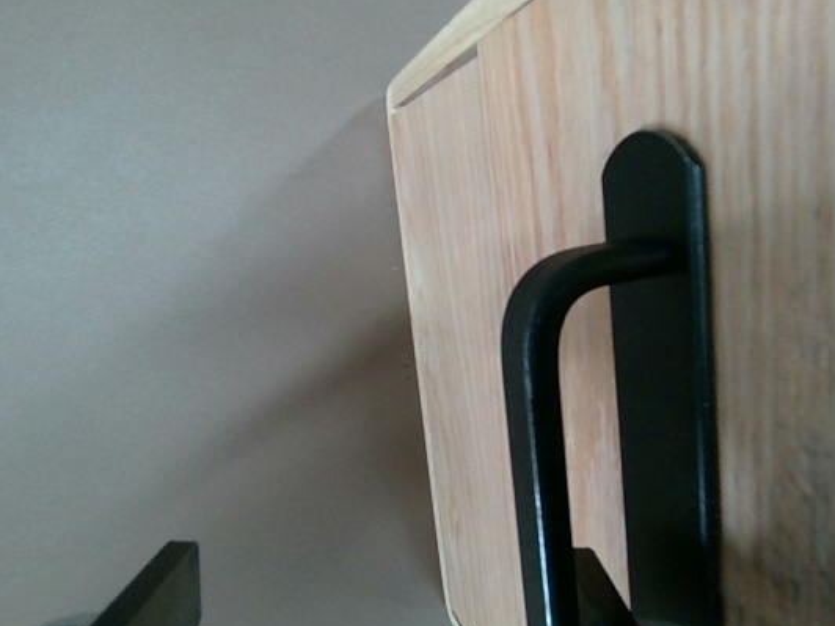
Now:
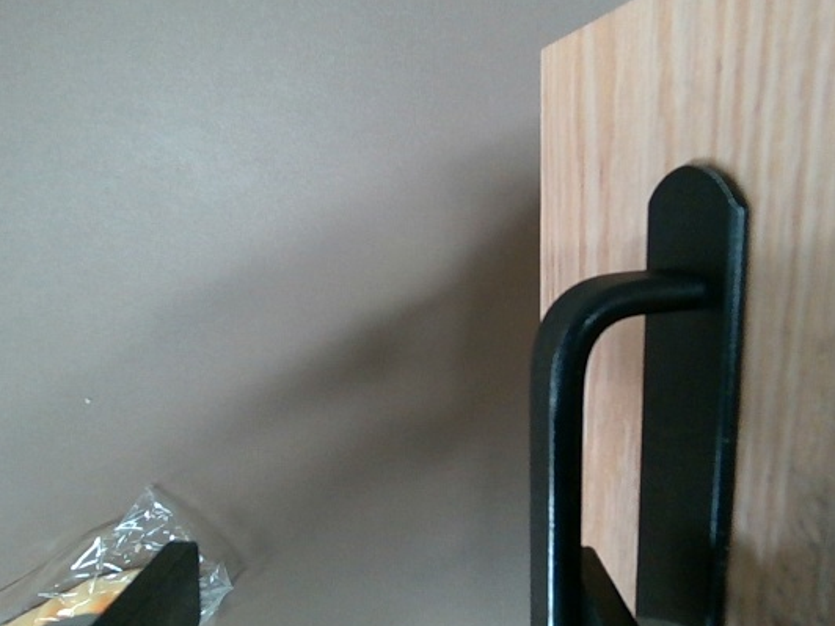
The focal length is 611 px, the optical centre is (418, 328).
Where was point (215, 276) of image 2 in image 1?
out of view
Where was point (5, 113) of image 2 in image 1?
out of view
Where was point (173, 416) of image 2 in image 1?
out of view
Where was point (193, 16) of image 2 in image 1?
out of view
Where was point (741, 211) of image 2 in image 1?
moved
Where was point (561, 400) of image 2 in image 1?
moved
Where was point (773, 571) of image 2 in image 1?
moved
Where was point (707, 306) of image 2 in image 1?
moved
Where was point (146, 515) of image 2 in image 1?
out of view
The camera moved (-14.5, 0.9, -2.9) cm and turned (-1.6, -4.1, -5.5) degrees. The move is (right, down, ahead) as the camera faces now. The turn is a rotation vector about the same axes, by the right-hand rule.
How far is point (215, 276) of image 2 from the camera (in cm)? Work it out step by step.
In image 1: out of view, so can't triangulate
Estimated depth ~ 33.2 cm
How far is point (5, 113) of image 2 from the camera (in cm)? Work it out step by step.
In image 1: out of view, so can't triangulate
Estimated depth ~ 29.3 cm
